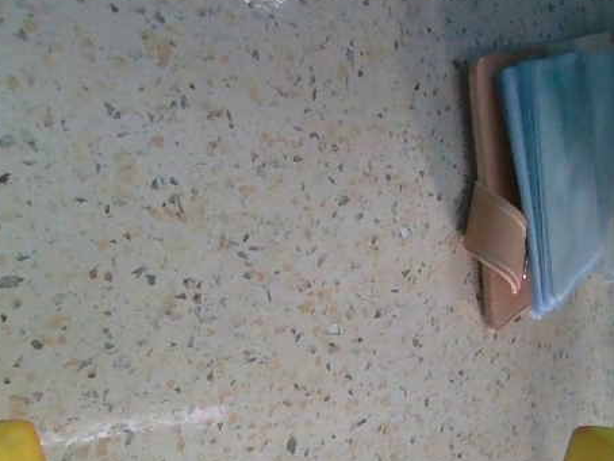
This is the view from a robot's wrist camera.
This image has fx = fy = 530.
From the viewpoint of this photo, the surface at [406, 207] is 18 cm away.
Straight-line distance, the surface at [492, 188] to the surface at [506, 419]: 11 cm.
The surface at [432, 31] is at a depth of 18 cm.
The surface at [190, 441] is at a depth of 13 cm.
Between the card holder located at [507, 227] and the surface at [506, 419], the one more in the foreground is the card holder located at [507, 227].
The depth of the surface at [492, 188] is 19 cm.
